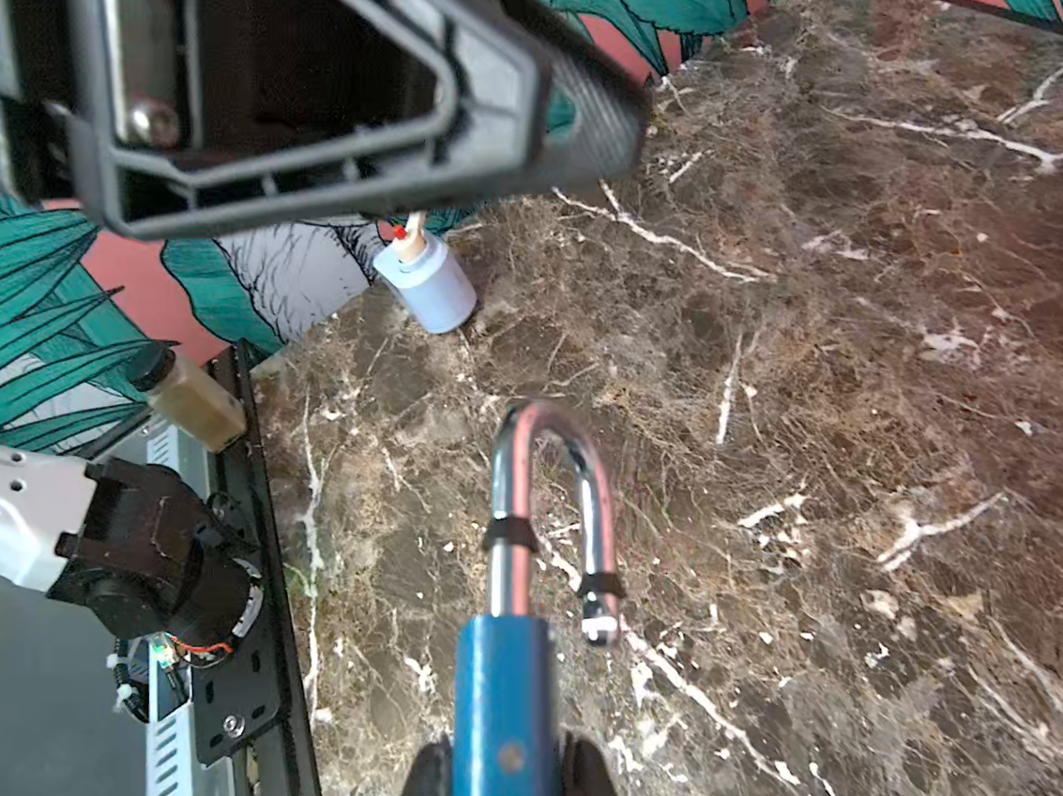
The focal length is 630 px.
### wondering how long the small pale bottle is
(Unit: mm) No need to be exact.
92

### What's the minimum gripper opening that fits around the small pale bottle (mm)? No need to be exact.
58

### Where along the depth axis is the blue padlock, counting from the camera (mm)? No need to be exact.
76

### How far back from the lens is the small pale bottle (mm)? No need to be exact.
531

